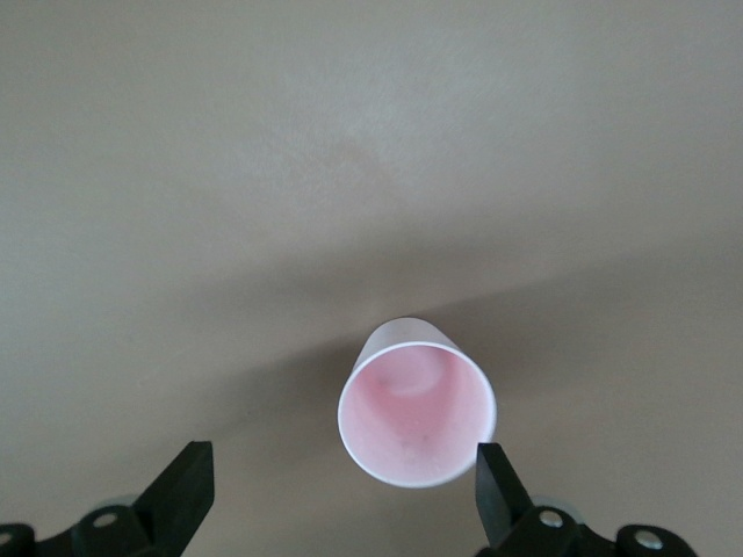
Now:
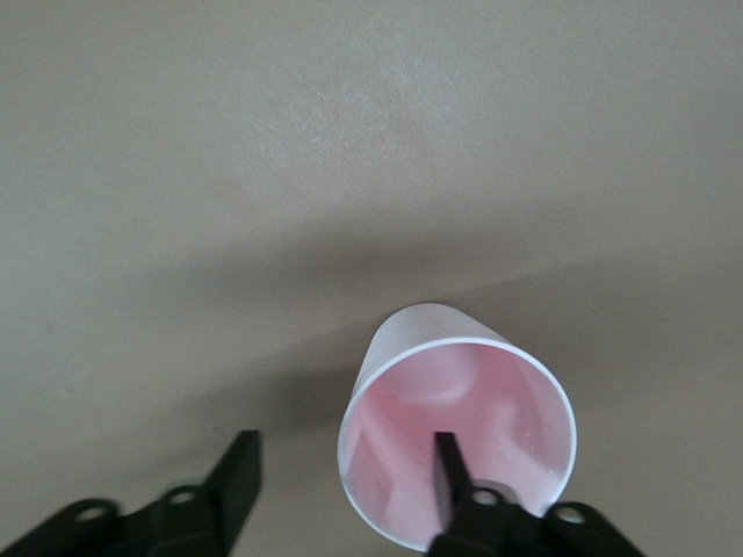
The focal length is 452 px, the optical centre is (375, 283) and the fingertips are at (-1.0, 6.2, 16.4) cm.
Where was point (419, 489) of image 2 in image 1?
[399, 450]
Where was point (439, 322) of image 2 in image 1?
[407, 331]
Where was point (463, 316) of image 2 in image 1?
[431, 327]
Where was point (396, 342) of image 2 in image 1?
[378, 344]
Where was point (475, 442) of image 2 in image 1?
[439, 419]
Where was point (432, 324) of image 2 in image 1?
[402, 333]
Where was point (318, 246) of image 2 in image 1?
[318, 271]
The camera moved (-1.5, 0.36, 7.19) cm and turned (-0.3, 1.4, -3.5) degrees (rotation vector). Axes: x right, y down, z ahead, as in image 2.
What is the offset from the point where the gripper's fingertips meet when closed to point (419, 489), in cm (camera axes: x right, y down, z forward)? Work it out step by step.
Same point in image 1: (399, 450)
Lens distortion: small
Without the rotation = (399, 450) rotated by (0.3, -1.4, 3.5) degrees = (378, 448)
Disparity in x = 378 - 419 = -41 px
Pixels from centre = 378 - 375 = 3 px
Depth = (focal length * move right - pixels from centre * move ahead) / disparity = (452 * (-1.5) - 3 * 7.19) / (-41) = (-678 - 21.57) / (-41) = -699.57 / (-41) = 17.1 cm
Right of the camera = (x - centre x) * depth / focal length = (419 - 375) * 17.1 / 452 = 1.7 cm
Down from the camera = (y - centre y) * depth / focal length = (489 - 283) * 17.1 / 452 = 7.8 cm
Offset = (right, down, depth) - fingertips = (1.7, 7.8, 17.1) - (-1.0, 6.2, 16.4) = (2.7, 1.6, 0.7) cm
Is that point where the fingertips would close? maybe
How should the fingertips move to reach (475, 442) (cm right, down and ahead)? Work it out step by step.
Same point in image 1: (439, 419)
Lens distortion: small
Without the rotation = (439, 419) rotated by (0.3, -1.4, 3.5) degrees = (419, 419)
Disparity in x = 419 - 475 = -56 px
Pixels from centre = 419 - 375 = 44 px
Depth = (focal length * move right - pixels from centre * move ahead) / disparity = (452 * (-1.5) - 44 * 7.19) / (-56) = (-678 - 316.36) / (-56) = -994.36 / (-56) = 17.8 cm
Right of the camera = (x - centre x) * depth / focal length = (475 - 375) * 17.8 / 452 = 3.9 cm
Down from the camera = (y - centre y) * depth / focal length = (442 - 283) * 17.8 / 452 = 6.3 cm
Offset = (right, down, depth) - fingertips = (3.9, 6.3, 17.8) - (-1.0, 6.2, 16.4) = (4.9, 0.1, 1.4) cm
Is that point where the fingertips would close? no
